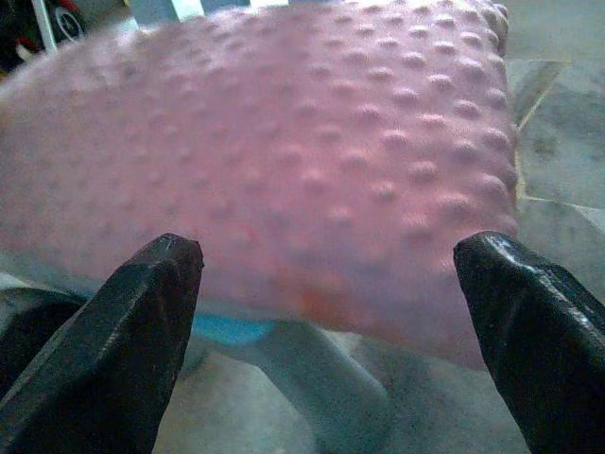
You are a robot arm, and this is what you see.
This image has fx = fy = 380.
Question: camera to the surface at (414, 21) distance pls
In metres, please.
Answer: 0.225 m

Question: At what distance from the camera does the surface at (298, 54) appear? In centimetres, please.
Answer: 22.4 cm

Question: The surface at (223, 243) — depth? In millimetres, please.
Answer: 168 mm

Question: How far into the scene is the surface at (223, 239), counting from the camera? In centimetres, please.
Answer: 16.9 cm

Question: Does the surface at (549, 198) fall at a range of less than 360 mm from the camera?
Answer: No

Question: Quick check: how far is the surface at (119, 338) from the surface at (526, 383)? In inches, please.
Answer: 2.9 in

